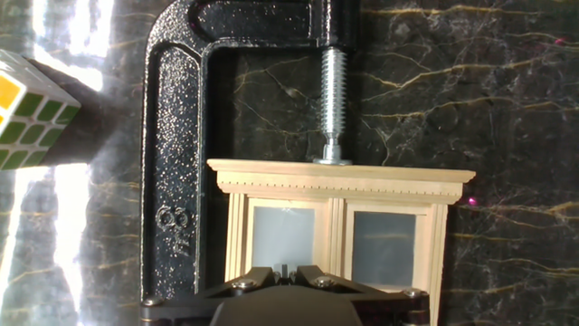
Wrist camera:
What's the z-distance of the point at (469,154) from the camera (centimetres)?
Close to 27 centimetres.
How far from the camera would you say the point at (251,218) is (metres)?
0.27 metres or so.
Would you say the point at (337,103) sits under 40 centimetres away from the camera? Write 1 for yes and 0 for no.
1
